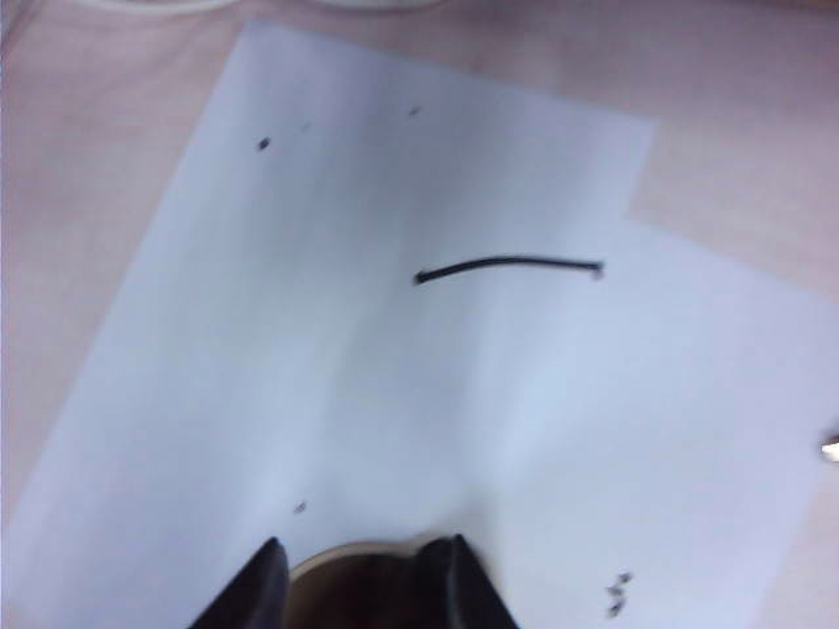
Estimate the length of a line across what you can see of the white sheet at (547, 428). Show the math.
Actual span ≈ 30.7 cm
Opposite edges: (110, 314), (807, 497)
Apparent span = √((807 - 110)² + (497 - 314)²) = 721 px
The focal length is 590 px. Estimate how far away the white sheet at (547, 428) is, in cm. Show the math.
Distance = focal length · actual span / apparent span = 590 · 30.7 / 721 = 25.1 cm
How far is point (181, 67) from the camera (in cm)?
31.0
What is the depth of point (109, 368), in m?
0.283
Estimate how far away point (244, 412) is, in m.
0.266
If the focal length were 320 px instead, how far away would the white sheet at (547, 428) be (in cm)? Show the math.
Distance = focal length · actual span / apparent span = 320 · 30.7 / 721 = 13.6 cm
